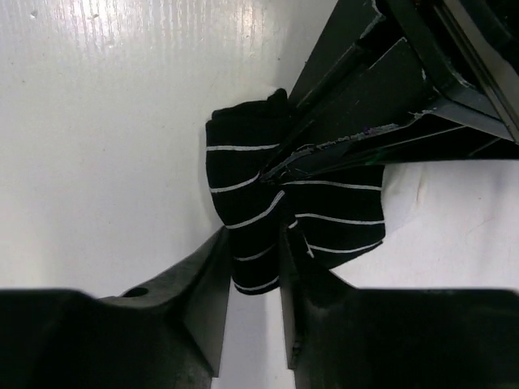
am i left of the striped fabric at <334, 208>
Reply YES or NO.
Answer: YES
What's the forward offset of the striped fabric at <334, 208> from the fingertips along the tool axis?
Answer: Approx. 0.5 inches.
